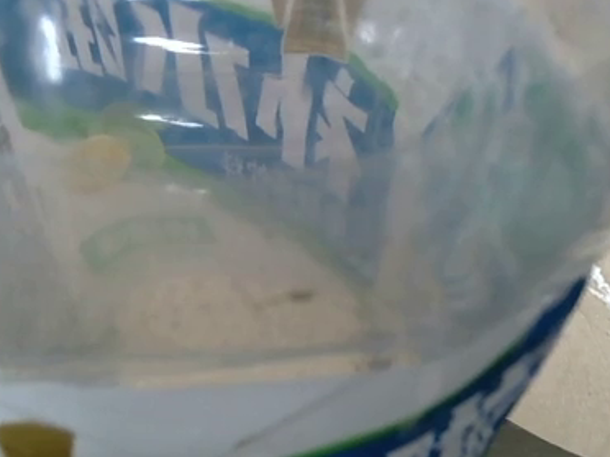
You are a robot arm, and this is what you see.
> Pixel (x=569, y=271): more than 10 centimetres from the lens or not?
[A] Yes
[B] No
A
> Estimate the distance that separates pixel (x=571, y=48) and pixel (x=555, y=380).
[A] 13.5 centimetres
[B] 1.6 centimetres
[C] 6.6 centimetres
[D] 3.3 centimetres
A
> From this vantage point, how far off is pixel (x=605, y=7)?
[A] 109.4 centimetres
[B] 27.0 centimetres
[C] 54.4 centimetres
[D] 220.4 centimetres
B
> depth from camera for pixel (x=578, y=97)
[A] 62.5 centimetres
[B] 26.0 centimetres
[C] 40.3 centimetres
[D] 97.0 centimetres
B
